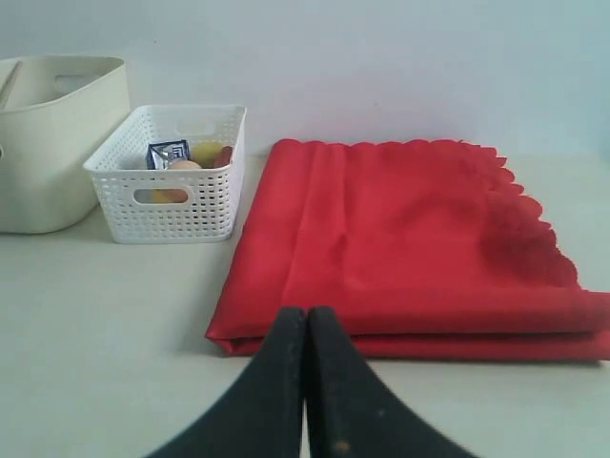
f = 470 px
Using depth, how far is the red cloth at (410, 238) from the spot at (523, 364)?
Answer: about 164mm
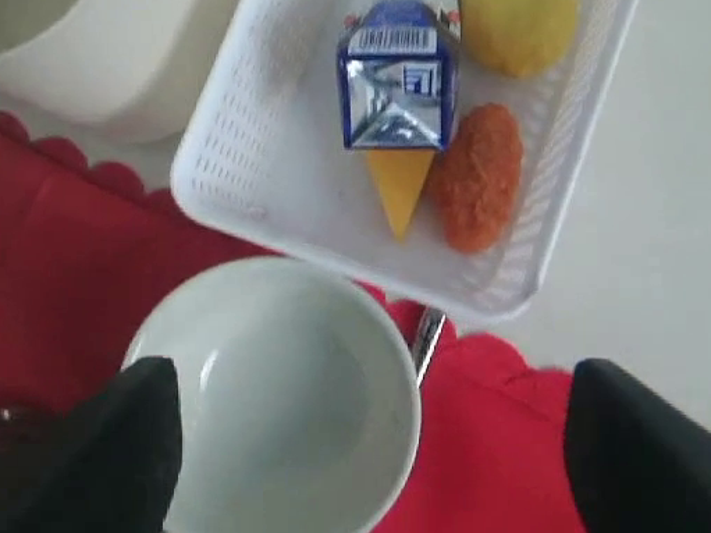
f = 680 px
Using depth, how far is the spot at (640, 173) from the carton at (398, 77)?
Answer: about 143mm
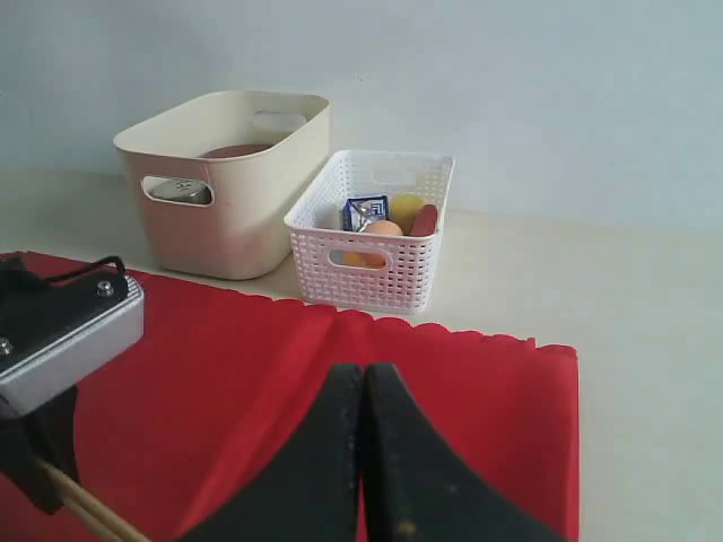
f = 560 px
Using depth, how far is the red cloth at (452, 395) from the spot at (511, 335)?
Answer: about 102mm
